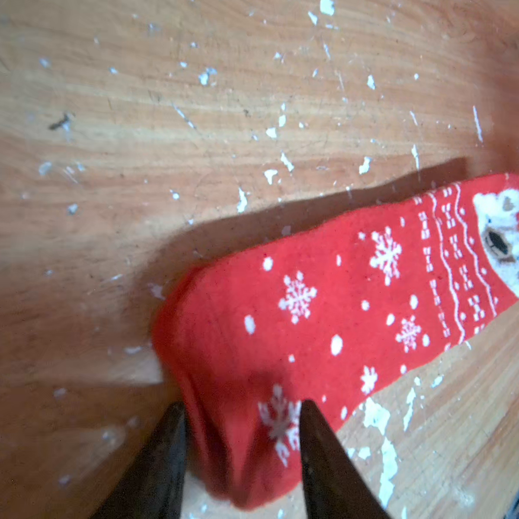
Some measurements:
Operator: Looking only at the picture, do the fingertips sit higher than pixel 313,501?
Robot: Yes.
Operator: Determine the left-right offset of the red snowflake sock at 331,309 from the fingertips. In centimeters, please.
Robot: Right by 3.9 centimeters.
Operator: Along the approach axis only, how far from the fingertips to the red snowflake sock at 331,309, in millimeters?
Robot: 35 millimeters.
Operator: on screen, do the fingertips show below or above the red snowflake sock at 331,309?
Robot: Below.
